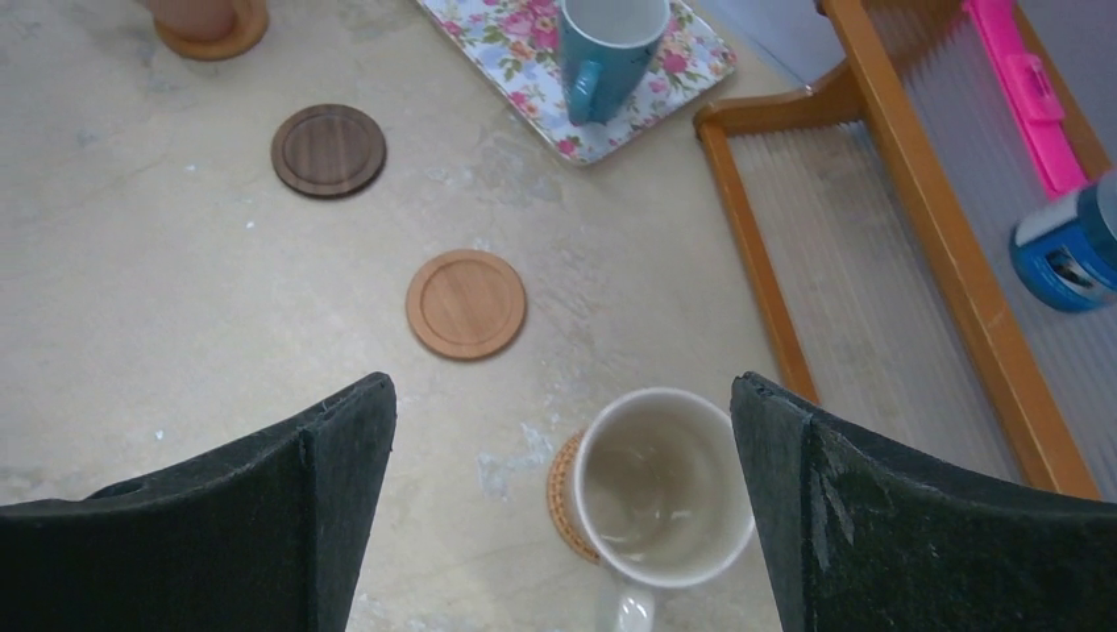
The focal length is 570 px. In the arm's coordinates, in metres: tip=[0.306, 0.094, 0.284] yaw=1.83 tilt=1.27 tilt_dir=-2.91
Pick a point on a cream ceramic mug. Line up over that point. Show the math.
Cream ceramic mug: at (657, 494)
Going straight down, the gripper lands at: (525, 488)
Error right in the image ≈ 0.091 m
Error up in the image ≈ -0.004 m
Image right, in the arm's axes = (cos(yaw), sin(yaw)) = (cos(1.83), sin(1.83)) = (-0.256, 0.967)
Image up, in the arm's axes = (-sin(yaw), cos(yaw)) = (-0.967, -0.256)
Move = error right * image right + error up * image up = 0.091 * (-0.256, 0.967) + (-0.004) * (-0.967, -0.256) = (-0.019, 0.089) m
Goal = tip + move = (0.306, 0.094) + (-0.019, 0.089) = (0.287, 0.183) m
Length of the move = sqrt((-0.019)^2 + 0.089^2) = 0.091 m
Lined up to begin with (within 0.02 m)? 0.091 >= 0.02, so no
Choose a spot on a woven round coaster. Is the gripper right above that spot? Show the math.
Woven round coaster: at (552, 497)
Going straight down, the gripper lands at: (525, 488)
Error right in the image ≈ 0.019 m
Error up in the image ≈ -0.006 m
Image right, in the arm's axes = (cos(yaw), sin(yaw)) = (cos(1.83), sin(1.83)) = (-0.256, 0.967)
Image up, in the arm's axes = (-sin(yaw), cos(yaw)) = (-0.967, -0.256)
Move = error right * image right + error up * image up = 0.019 * (-0.256, 0.967) + (-0.006) * (-0.967, -0.256) = (0.001, 0.020) m
Goal = tip + move = (0.306, 0.094) + (0.001, 0.020) = (0.307, 0.114) m
Length of the move = sqrt(0.001^2 + 0.020^2) = 0.02002 m
Lined up (within 0.02 m)? 0.02002 >= 0.02, so no
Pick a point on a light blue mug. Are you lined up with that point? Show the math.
Light blue mug: at (594, 91)
Going straight down, the gripper lands at: (525, 488)
Error right in the image ≈ 0.039 m
Error up in the image ≈ 0.272 m
Image right, in the arm's axes = (cos(yaw), sin(yaw)) = (cos(1.83), sin(1.83)) = (-0.256, 0.967)
Image up, in the arm's axes = (-sin(yaw), cos(yaw)) = (-0.967, -0.256)
Move = error right * image right + error up * image up = 0.039 * (-0.256, 0.967) + 0.272 * (-0.967, -0.256) = (-0.273, -0.032) m
Goal = tip + move = (0.306, 0.094) + (-0.273, -0.032) = (0.033, 0.062) m
Length of the move = sqrt((-0.273)^2 + (-0.032)^2) = 0.275 m
Lined up (within 0.02 m)? 0.275 >= 0.02, so no
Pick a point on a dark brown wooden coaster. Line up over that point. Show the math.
Dark brown wooden coaster: at (327, 144)
Going straight down, the gripper lands at: (525, 488)
Error right in the image ≈ -0.171 m
Error up in the image ≈ 0.268 m
Image right, in the arm's axes = (cos(yaw), sin(yaw)) = (cos(1.83), sin(1.83)) = (-0.256, 0.967)
Image up, in the arm's axes = (-sin(yaw), cos(yaw)) = (-0.967, -0.256)
Move = error right * image right + error up * image up = -0.171 * (-0.256, 0.967) + 0.268 * (-0.967, -0.256) = (-0.215, -0.234) m
Goal = tip + move = (0.306, 0.094) + (-0.215, -0.234) = (0.091, -0.140) m
Length of the move = sqrt((-0.215)^2 + (-0.234)^2) = 0.318 m
Lined up to begin with (within 0.02 m)? 0.318 >= 0.02, so no
